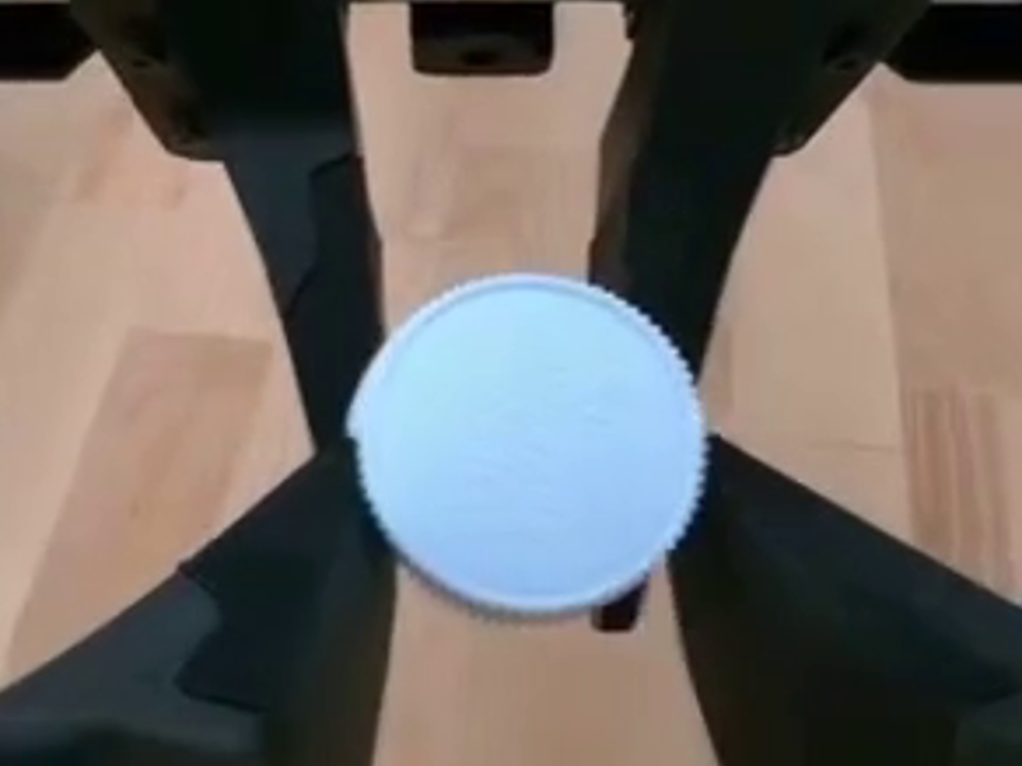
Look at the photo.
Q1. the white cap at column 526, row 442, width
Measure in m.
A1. Maybe 0.026 metres.

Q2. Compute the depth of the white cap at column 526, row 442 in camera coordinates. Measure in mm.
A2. Roughly 84 millimetres from the viewpoint.

